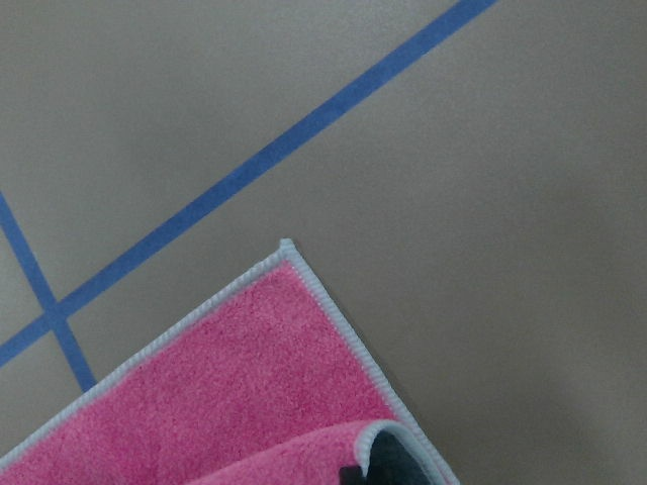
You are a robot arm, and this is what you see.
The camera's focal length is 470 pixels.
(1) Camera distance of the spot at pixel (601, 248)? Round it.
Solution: Relative to the camera, the spot at pixel (601, 248) sits at a depth of 0.19 m.
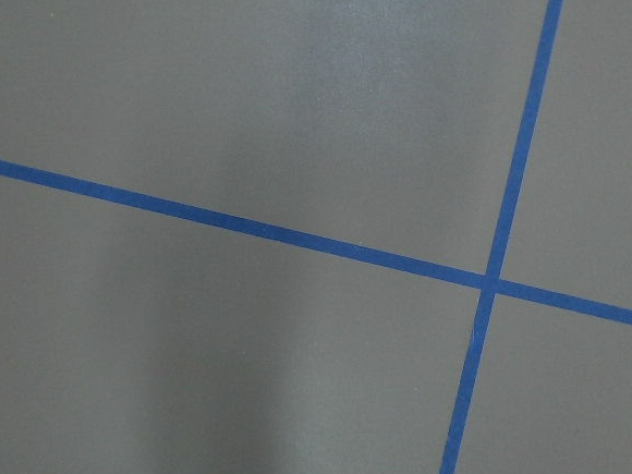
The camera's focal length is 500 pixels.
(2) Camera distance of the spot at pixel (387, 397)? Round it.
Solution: Relative to the camera, the spot at pixel (387, 397) sits at a depth of 0.35 m.
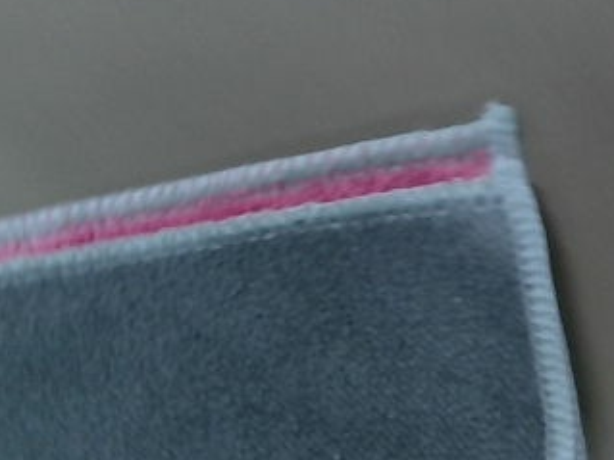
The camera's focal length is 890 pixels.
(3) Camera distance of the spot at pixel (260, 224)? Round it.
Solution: Relative to the camera, the spot at pixel (260, 224) sits at a depth of 0.19 m.
